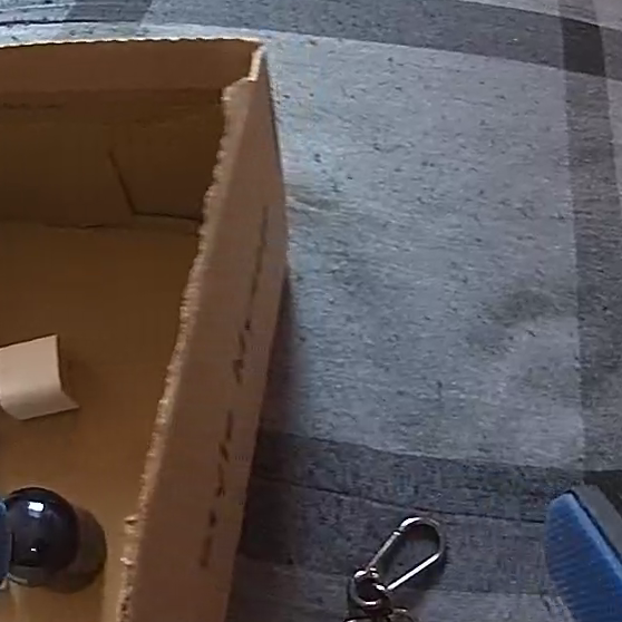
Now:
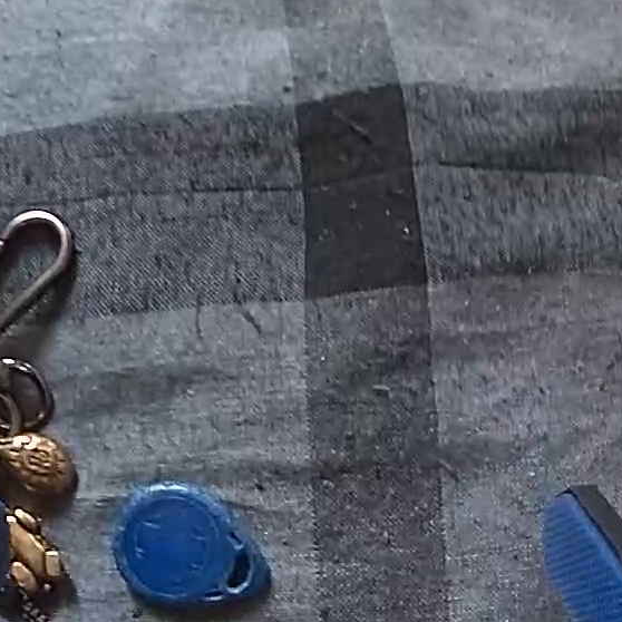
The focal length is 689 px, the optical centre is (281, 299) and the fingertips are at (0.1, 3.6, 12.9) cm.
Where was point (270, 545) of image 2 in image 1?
out of view
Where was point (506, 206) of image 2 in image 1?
out of view
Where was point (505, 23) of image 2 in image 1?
out of view
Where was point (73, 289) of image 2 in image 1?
[443, 571]
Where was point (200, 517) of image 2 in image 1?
out of view
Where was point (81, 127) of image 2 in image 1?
[457, 463]
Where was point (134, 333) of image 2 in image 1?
[480, 605]
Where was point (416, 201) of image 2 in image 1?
out of view
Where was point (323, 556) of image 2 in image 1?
out of view
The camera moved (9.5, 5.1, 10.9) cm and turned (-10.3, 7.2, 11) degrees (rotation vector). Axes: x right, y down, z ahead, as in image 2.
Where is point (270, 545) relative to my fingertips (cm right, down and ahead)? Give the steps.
Same point in image 1: out of view, so can't triangulate
Depth: about 13.9 cm
Right of the camera: about -0.2 cm
Down from the camera: about 5.2 cm
From the fingertips = (right, down, depth) - fingertips = (-0.2, 5.2, 13.9) - (0.1, 3.6, 12.9) = (-0.3, 1.6, 1.0) cm
Between the fingers? maybe
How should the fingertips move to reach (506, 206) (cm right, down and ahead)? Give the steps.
Same point in image 1: out of view, so can't triangulate
Depth: about 16.2 cm
Right of the camera: about 5.5 cm
Down from the camera: about -2.3 cm
From the fingertips = (right, down, depth) - fingertips = (5.5, -2.3, 16.2) - (0.1, 3.6, 12.9) = (5.4, -5.9, 3.3) cm
Between the fingers? no
